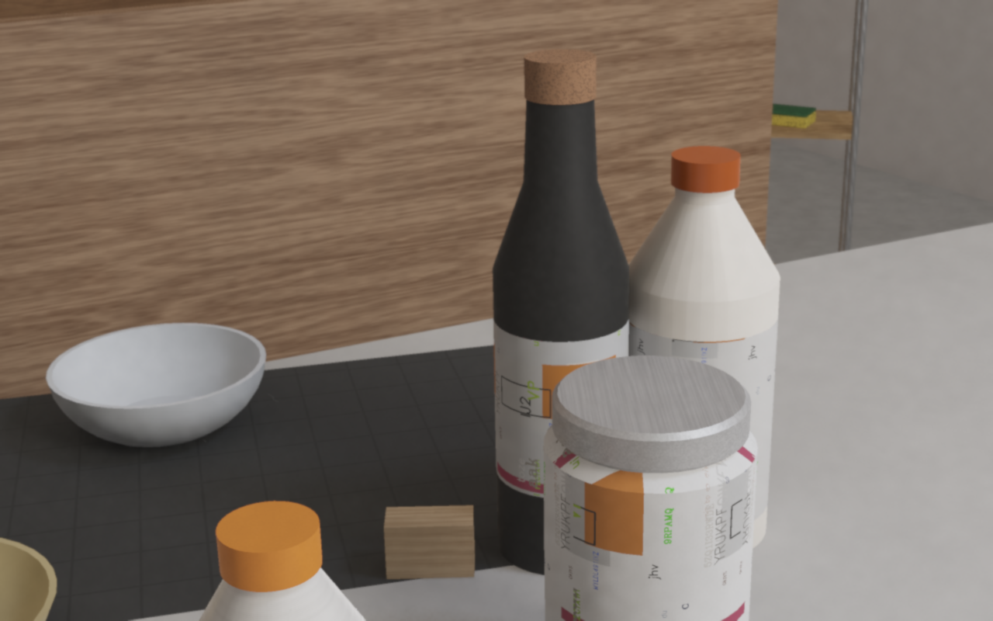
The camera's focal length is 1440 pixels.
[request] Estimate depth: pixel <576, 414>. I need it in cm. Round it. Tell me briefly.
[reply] The z-distance from the camera to pixel <576, 414> is 50cm.
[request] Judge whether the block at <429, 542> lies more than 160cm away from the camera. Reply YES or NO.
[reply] NO
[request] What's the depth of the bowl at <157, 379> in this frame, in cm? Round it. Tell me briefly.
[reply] The bowl at <157, 379> sits 84cm from the camera.
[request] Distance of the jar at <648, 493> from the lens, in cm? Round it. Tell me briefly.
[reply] From the lens, the jar at <648, 493> is about 49cm away.
